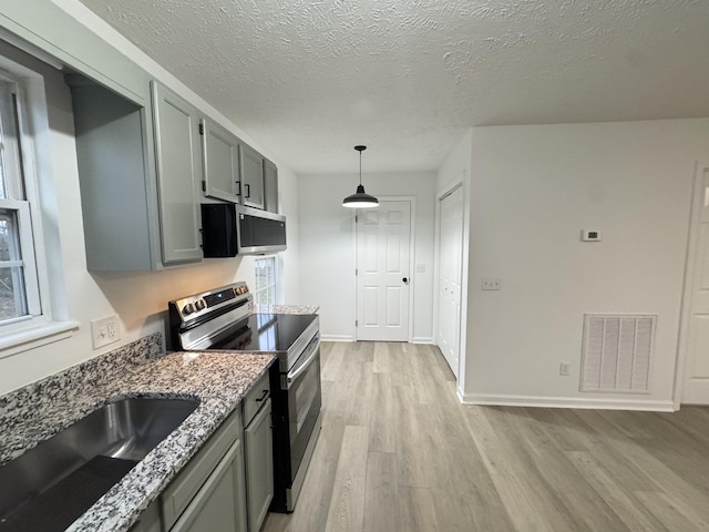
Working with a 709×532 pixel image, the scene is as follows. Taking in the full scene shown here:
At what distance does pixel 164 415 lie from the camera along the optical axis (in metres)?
1.22

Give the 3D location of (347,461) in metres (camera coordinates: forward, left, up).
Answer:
(2.03, 0.05, -1.32)

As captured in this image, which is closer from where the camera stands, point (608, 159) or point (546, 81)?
point (546, 81)

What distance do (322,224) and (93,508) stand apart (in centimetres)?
379

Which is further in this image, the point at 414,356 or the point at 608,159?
the point at 414,356

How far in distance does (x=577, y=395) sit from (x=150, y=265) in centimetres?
338

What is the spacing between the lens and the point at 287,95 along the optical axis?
196cm

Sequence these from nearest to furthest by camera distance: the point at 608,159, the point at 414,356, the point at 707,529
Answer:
the point at 707,529 → the point at 608,159 → the point at 414,356

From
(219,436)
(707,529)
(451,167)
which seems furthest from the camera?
(451,167)

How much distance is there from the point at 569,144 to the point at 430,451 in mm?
2659

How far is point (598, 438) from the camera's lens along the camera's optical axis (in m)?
2.26

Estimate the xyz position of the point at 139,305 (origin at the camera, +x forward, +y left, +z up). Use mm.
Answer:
(1544, 1107, -202)

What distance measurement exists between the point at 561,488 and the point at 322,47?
281cm

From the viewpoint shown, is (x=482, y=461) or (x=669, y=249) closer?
(x=482, y=461)

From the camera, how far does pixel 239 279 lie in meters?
2.62

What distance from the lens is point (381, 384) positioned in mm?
3113

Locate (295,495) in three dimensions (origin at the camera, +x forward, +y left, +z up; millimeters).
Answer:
(1713, 338, -1310)

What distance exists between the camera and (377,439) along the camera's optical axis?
226cm

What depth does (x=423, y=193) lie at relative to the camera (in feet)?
13.6

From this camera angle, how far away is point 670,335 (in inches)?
101

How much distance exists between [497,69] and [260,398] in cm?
215

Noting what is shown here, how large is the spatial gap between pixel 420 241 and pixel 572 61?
270 cm

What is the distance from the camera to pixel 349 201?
308cm
